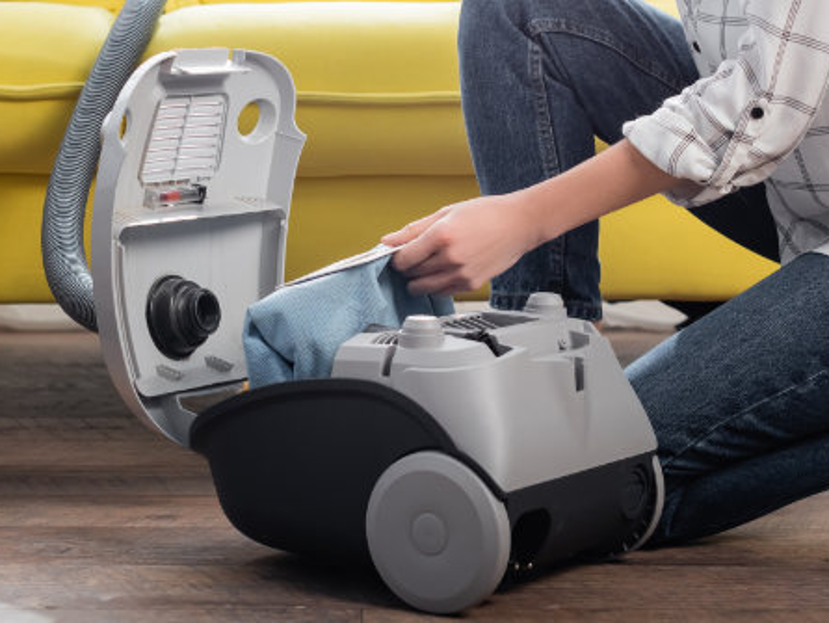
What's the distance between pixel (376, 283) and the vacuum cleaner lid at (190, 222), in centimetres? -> About 18.3 cm
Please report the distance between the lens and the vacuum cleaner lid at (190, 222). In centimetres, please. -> About 225.3 cm
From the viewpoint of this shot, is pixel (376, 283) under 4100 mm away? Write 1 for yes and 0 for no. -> 1
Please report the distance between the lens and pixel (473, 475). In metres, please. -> About 2.015 m
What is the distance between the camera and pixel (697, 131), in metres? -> About 2.108 m
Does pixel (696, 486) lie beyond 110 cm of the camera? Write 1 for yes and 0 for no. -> 1
